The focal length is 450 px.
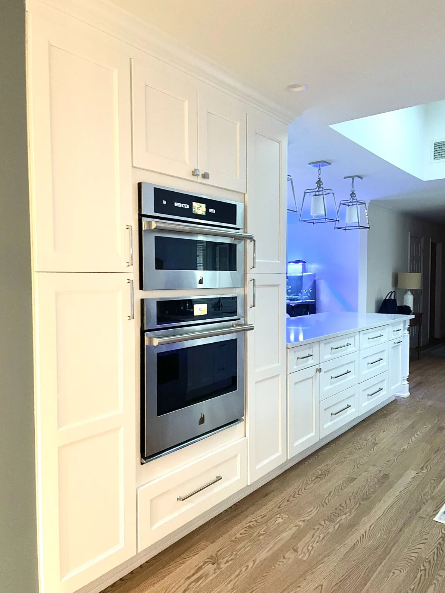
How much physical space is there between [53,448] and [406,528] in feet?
6.20

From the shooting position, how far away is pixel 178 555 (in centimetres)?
212

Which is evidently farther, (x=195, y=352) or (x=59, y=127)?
(x=195, y=352)

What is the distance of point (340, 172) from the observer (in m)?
4.43

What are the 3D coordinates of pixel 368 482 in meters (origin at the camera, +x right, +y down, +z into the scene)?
(0.95, 1.20, 2.90)

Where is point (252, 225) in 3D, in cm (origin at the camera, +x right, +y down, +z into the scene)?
(17, -41, 257)

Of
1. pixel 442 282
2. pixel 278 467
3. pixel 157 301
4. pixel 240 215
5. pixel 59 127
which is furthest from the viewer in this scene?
pixel 442 282

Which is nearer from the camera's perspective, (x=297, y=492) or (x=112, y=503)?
(x=112, y=503)

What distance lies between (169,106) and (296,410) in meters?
2.04

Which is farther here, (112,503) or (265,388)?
(265,388)

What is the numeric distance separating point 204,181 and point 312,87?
84 cm

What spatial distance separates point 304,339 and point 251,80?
165cm

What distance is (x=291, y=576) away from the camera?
1.99 meters

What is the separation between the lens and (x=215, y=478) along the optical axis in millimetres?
2367

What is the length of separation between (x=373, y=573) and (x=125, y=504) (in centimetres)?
116

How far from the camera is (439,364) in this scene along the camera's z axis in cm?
666

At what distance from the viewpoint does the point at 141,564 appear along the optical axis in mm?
2061

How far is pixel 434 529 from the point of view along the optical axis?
236 cm

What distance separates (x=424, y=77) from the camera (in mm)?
2318

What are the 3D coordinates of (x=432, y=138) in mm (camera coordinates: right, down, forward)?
(2274, -1707, 4859)

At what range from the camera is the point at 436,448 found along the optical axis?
137 inches

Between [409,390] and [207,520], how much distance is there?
141 inches

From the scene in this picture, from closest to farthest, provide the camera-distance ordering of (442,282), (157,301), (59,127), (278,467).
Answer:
1. (59,127)
2. (157,301)
3. (278,467)
4. (442,282)
